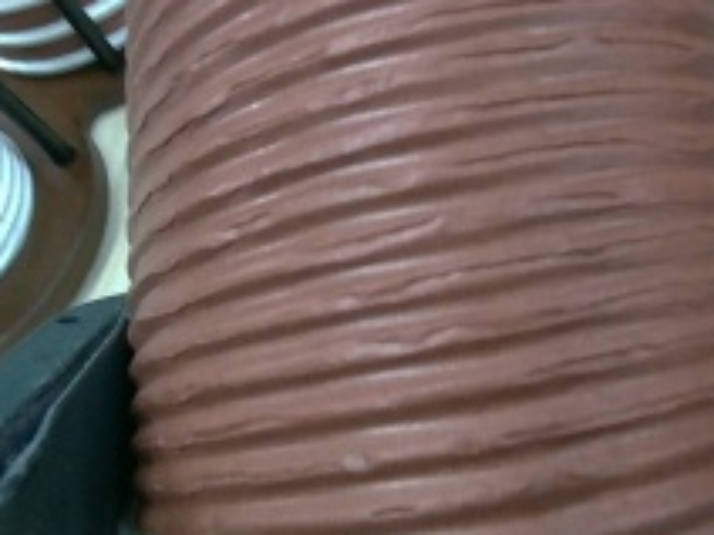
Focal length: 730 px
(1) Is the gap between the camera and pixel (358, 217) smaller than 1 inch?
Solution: No.
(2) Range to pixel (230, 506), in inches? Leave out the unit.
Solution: 2.5
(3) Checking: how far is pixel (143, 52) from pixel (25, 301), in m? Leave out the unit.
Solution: 0.168
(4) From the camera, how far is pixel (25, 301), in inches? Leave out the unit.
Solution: 8.8
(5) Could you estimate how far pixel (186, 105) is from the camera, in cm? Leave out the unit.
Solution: 7.0
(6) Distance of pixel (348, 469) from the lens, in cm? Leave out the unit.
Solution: 5.6
